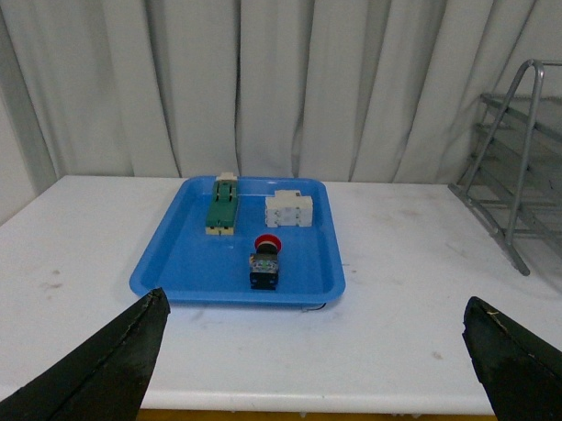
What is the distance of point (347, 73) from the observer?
2.074ft

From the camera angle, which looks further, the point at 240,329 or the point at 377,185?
the point at 377,185

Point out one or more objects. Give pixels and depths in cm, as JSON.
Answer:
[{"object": "blue tray", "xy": [186, 257], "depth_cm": 53.5}]

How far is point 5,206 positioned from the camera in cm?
61.9

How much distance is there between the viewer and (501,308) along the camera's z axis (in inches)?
18.31

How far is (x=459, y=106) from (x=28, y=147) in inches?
31.21

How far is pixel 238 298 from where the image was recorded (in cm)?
42.5

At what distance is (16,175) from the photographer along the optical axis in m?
0.640

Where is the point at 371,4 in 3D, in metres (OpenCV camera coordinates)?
(0.144, -0.329, 0.586)

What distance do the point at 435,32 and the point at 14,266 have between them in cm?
74.7

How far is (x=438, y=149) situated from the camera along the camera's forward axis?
708 millimetres

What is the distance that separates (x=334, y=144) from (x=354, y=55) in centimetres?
16.2

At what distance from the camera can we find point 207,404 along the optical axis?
351 millimetres

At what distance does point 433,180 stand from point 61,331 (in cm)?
69.4

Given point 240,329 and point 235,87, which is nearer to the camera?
point 240,329

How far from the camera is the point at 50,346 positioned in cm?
39.7

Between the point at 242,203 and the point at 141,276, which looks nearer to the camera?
the point at 141,276

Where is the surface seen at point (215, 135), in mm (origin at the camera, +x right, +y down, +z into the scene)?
(-126, -144, 703)
